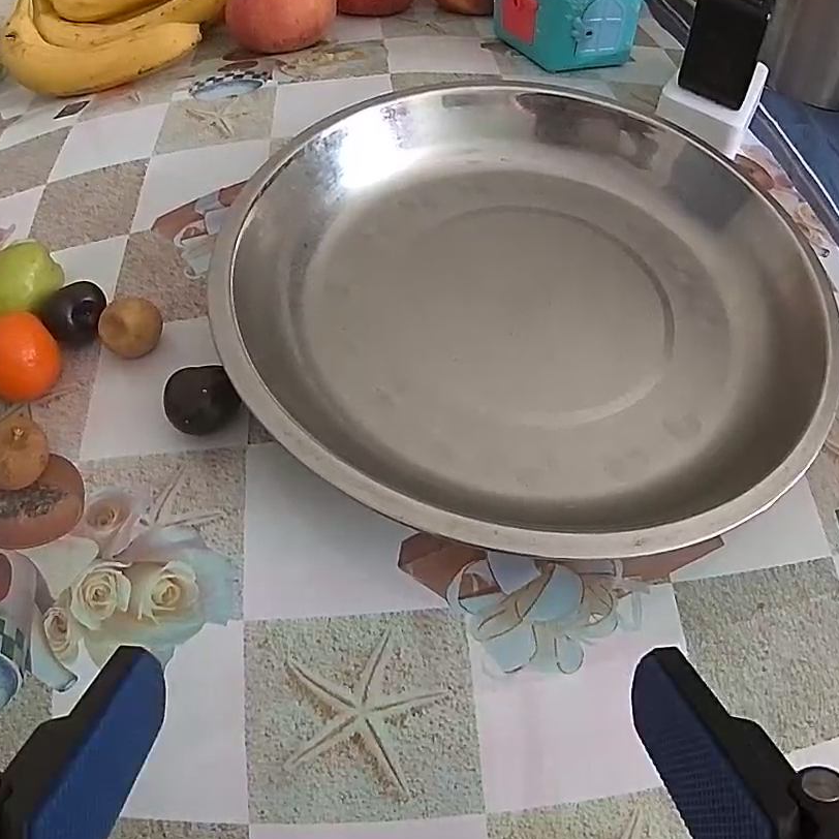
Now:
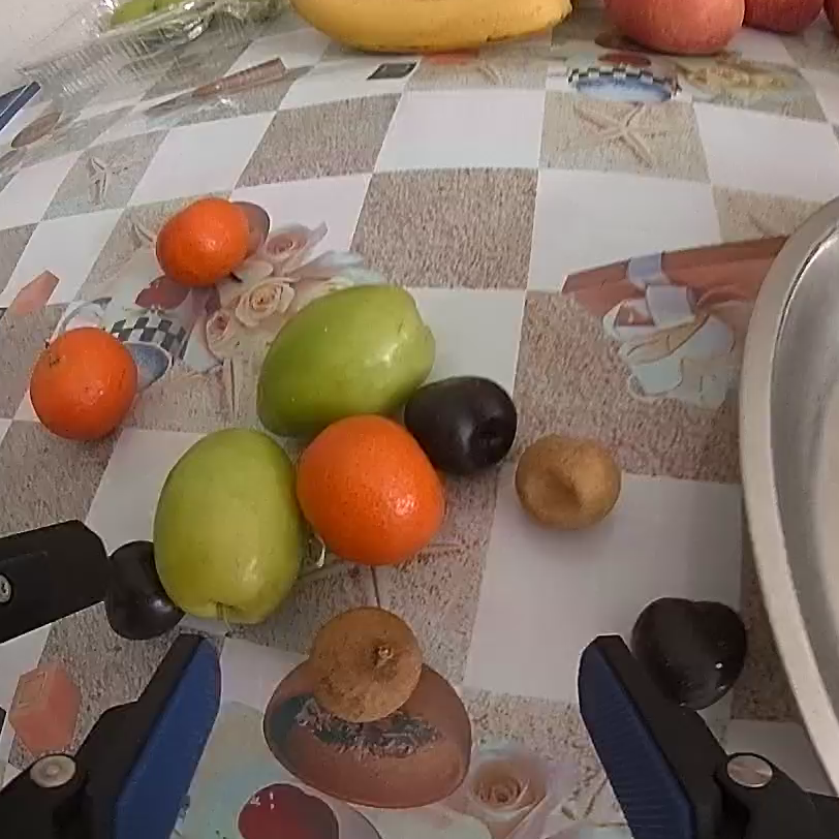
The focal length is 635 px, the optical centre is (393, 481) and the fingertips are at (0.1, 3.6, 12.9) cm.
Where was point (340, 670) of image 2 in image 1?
out of view
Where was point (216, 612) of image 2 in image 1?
out of view
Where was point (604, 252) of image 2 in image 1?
[183, 198]
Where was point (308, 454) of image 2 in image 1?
out of view
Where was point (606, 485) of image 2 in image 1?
[141, 315]
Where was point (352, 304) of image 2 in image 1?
[7, 254]
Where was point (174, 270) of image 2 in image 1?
out of view
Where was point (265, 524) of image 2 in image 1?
out of view
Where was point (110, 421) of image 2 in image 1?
out of view
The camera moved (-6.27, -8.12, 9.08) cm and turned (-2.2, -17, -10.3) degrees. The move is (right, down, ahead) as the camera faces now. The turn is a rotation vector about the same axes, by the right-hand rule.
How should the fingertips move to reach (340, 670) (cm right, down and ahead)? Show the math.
In image 1: out of view, so can't triangulate
Depth: about 13.4 cm
Right of the camera = (x - centre x) * depth / focal length = (340 - 393) * 13.4 / 635 = -1.1 cm
Down from the camera = (y - centre y) * depth / focal length = (670 - 481) * 13.4 / 635 = 4.0 cm
From the fingertips = (right, down, depth) - fingertips = (-1.1, 4.0, 13.4) - (0.1, 3.6, 12.9) = (-1.2, 0.4, 0.5) cm
Would the fingertips close on that exact spot? yes
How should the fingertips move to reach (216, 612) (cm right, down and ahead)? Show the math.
In image 1: out of view, so can't triangulate
Depth: about 15.1 cm
Right of the camera: about -4.4 cm
Down from the camera: about 3.2 cm
From the fingertips = (right, down, depth) - fingertips = (-4.4, 3.2, 15.1) - (0.1, 3.6, 12.9) = (-4.5, -0.4, 2.2) cm
Would the fingertips close on that exact spot? no
